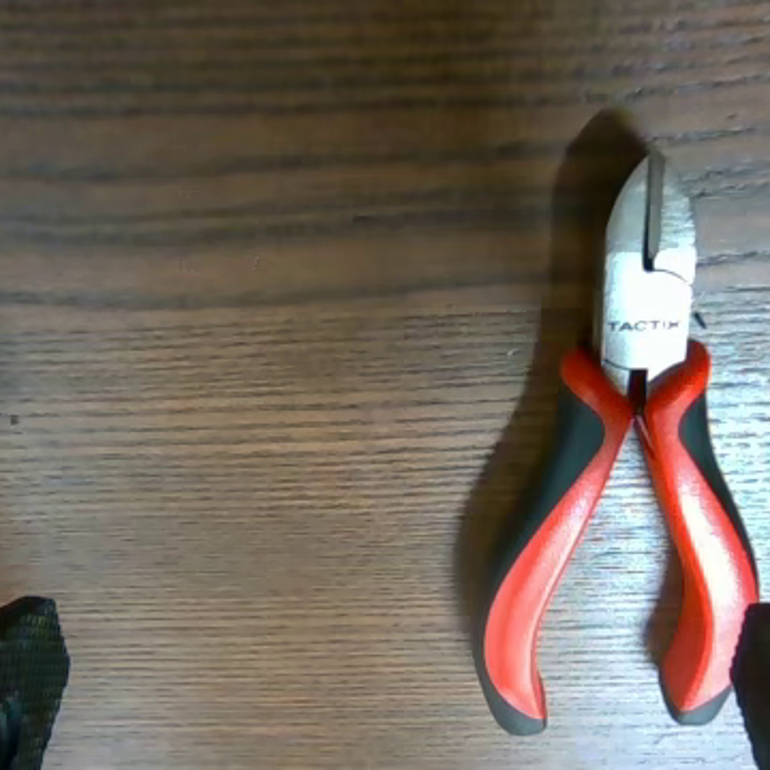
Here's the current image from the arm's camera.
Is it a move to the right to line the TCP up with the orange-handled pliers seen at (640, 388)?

Yes

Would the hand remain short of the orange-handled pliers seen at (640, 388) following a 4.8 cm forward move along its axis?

No

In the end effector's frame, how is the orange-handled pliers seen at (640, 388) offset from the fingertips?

3.6 cm to the right; 2.7 cm up; 2.3 cm forward

